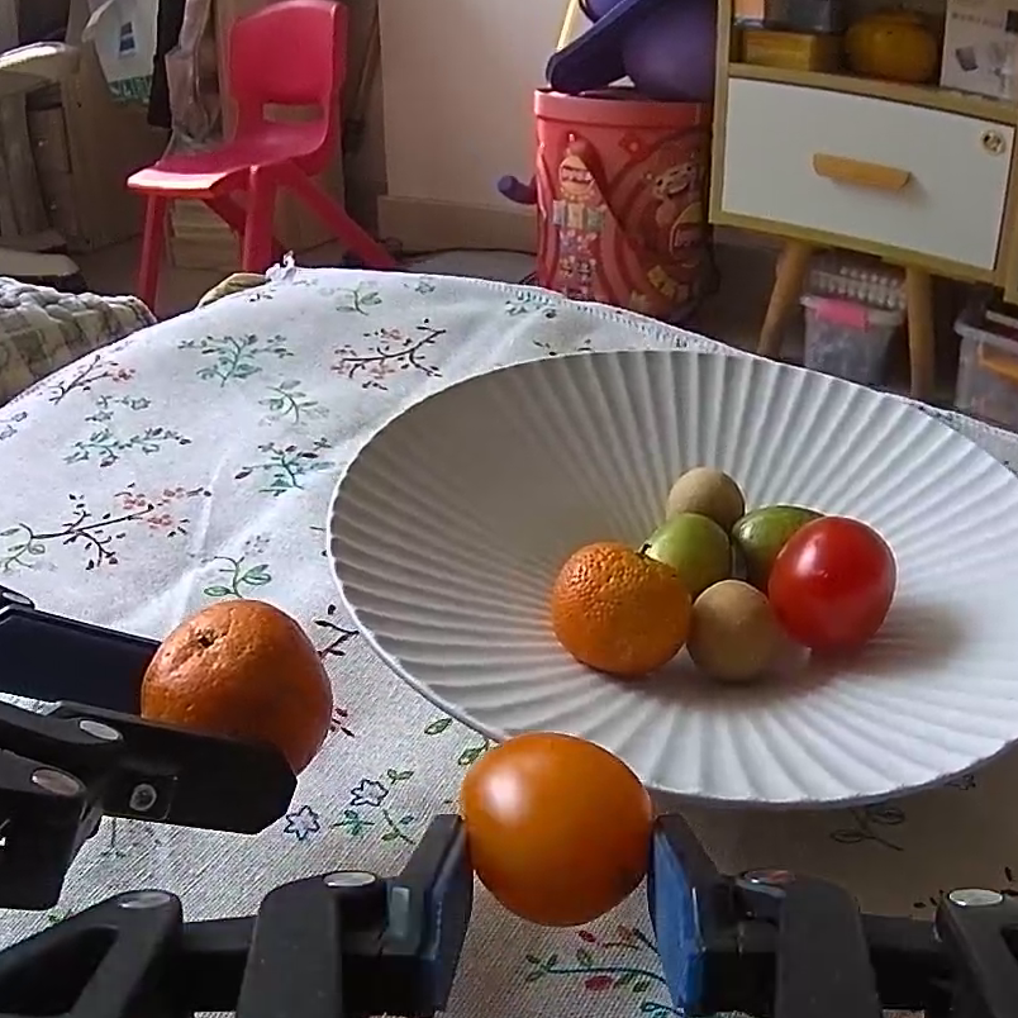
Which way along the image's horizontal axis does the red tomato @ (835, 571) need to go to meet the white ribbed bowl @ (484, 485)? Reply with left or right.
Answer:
left
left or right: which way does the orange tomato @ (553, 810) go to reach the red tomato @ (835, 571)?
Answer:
right
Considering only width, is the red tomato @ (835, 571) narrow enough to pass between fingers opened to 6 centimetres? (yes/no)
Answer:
yes
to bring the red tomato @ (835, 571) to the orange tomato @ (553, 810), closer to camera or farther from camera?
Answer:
closer
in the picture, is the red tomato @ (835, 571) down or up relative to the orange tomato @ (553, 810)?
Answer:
up
